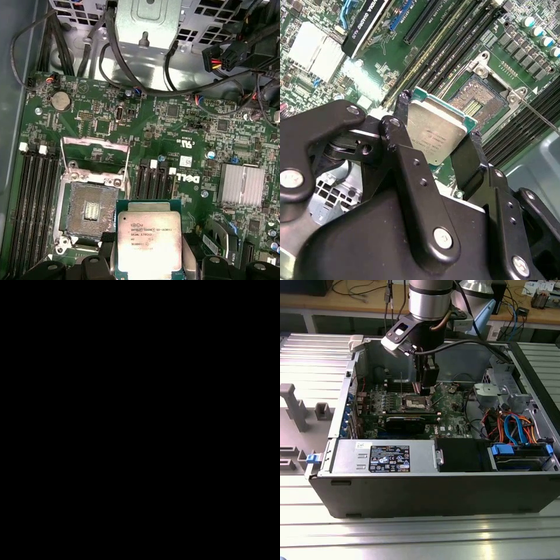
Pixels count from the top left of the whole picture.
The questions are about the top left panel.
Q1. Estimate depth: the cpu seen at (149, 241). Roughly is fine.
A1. Approximately 6in

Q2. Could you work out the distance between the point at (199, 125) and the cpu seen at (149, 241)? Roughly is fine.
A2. Approximately 6in

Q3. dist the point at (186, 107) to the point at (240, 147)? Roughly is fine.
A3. Approximately 3in

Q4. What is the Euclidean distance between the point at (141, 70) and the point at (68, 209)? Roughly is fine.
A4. Approximately 7in

